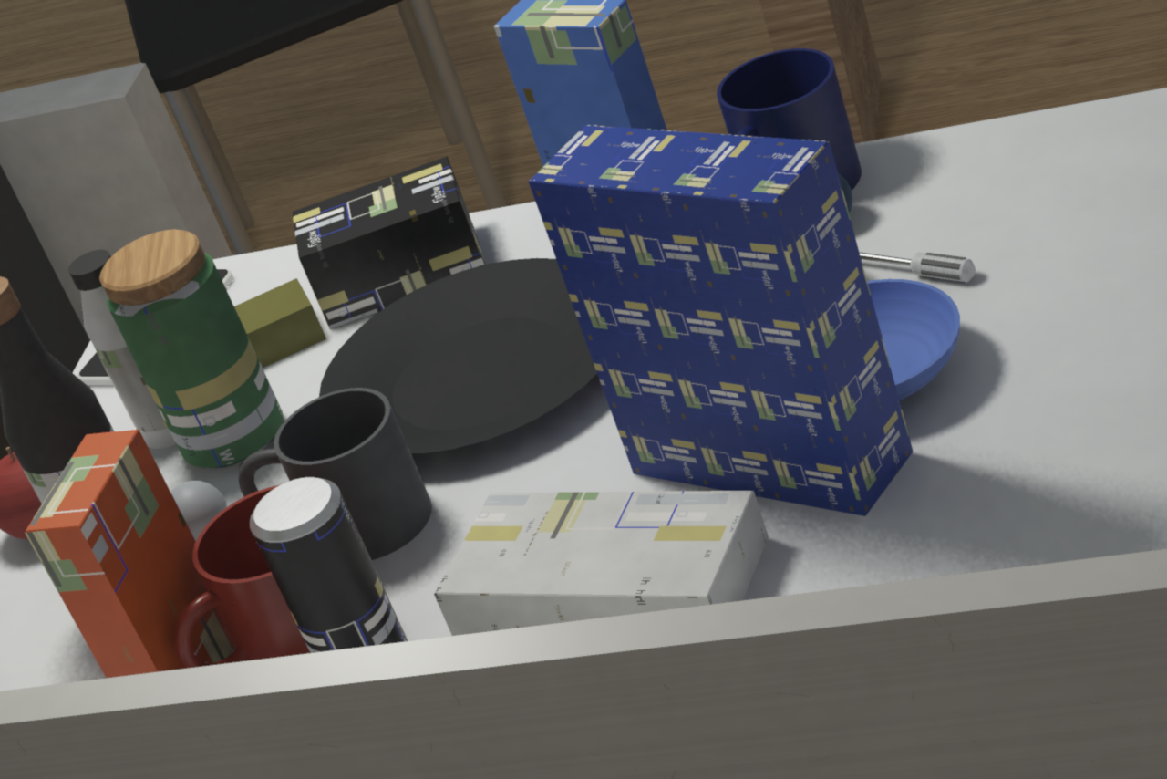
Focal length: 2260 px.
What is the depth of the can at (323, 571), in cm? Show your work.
Actual span ≈ 5.2 cm
Opposite edges: (280, 591), (367, 552)
Span in the image = √((367 - 280)² + (591 - 552)²) = 95 px
Depth = focal length × actual span / span in the image = 2260 × 5.2 / 95 = 123.7 cm
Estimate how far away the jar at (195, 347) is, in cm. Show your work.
Actual span ≈ 7.4 cm
Opposite edges: (141, 374), (242, 324)
Span in the image = √((242 - 141)² + (374 - 324)²) = 113 px
Depth = focal length × actual span / span in the image = 2260 × 7.4 / 113 = 148.0 cm
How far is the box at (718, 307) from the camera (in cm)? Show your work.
Actual span ≈ 22.8 cm
Opposite edges: (670, 130), (770, 498)
Span in the image = √((770 - 670)² + (498 - 130)²) = 381 px
Depth = focal length × actual span / span in the image = 2260 × 22.8 / 381 = 135.2 cm
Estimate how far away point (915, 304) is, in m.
1.42
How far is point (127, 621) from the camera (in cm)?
127.3
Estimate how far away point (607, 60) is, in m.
1.56
